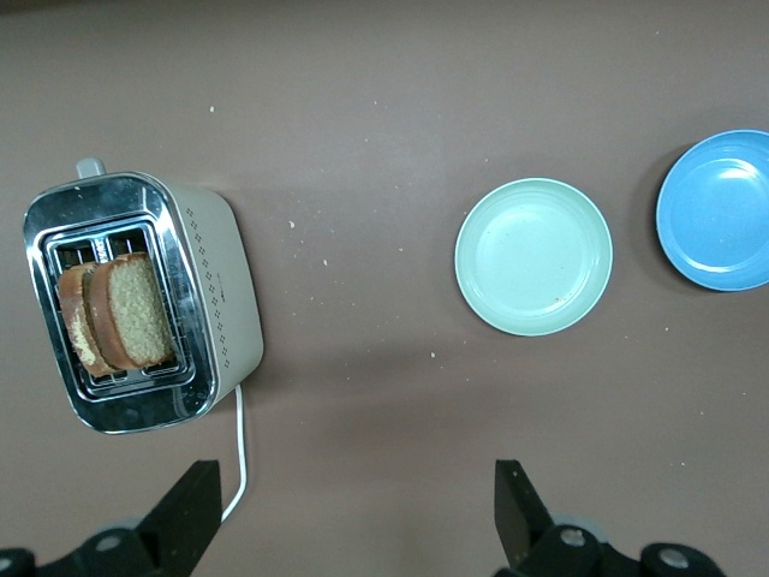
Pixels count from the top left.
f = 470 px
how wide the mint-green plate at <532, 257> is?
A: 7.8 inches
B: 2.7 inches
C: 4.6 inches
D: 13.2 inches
A
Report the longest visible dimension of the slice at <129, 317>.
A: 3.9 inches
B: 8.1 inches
A
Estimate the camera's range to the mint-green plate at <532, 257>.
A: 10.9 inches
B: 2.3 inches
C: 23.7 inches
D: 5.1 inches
C
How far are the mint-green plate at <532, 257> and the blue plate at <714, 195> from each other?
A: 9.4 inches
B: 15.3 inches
A
